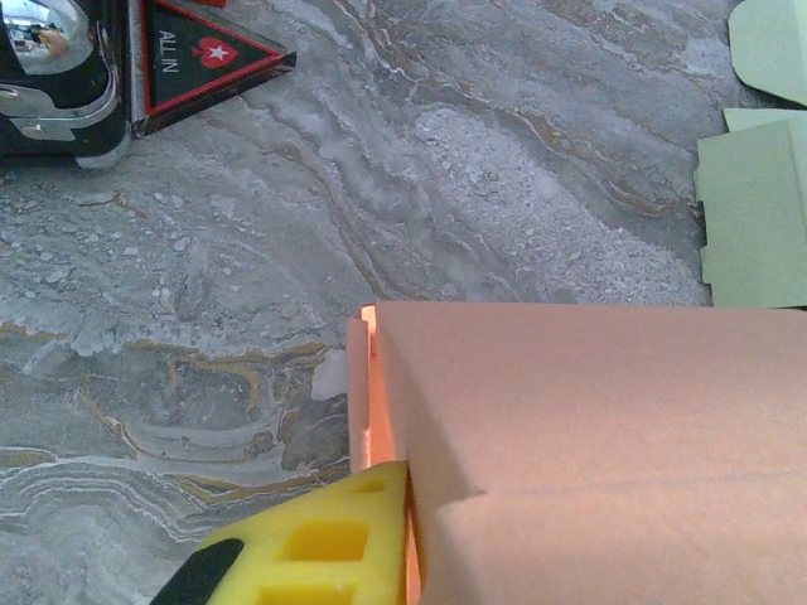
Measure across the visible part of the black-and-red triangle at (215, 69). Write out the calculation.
Actual size: about 5.0 cm
Opposite edges: (144, 66), (280, 73)
Apparent size = sqrt((280 - 144)^2 + (73 - 66)^2) = 136 px
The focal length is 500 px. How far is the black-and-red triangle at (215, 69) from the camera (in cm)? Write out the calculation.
Distance = focal length * actual size / apparent size = 500 * 5.0 / 136 = 18.4 cm
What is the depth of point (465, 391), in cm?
8.2
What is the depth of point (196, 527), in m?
0.14
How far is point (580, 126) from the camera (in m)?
0.24
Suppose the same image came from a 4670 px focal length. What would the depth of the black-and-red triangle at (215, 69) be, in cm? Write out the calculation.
Distance = focal length * actual size / apparent size = 4670 * 5.0 / 136 = 171.7 cm
